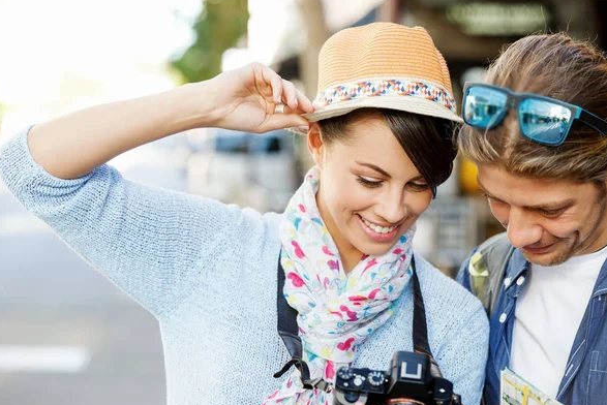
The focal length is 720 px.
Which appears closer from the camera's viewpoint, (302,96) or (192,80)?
(302,96)

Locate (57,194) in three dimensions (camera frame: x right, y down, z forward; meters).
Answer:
(-0.65, -0.02, 1.92)

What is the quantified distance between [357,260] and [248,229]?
377mm

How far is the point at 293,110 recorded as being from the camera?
2215 millimetres

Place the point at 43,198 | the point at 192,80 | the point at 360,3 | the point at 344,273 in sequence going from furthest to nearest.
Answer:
the point at 192,80 → the point at 360,3 → the point at 344,273 → the point at 43,198

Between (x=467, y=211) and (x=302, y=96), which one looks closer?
(x=302, y=96)

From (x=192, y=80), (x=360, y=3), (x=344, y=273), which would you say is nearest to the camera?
(x=344, y=273)

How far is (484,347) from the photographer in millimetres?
2311

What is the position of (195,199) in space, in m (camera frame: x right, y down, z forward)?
(-0.33, -0.01, 2.20)

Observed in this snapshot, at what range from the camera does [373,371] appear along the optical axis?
71.8 inches

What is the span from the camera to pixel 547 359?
227 cm

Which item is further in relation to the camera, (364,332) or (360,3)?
(360,3)

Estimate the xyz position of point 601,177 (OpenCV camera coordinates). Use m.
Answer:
(0.87, -0.07, 2.10)

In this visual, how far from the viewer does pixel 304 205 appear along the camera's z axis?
2.32 m

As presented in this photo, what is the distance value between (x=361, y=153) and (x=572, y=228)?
2.15 ft

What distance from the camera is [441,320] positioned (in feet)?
7.38

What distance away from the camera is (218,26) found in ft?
54.1

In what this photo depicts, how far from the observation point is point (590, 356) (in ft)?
6.74

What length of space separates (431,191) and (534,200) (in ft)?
0.99

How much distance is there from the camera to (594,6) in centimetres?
764

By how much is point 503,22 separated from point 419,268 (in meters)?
6.46

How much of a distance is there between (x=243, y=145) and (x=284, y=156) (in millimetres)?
2411

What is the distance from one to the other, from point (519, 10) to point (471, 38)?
0.88m
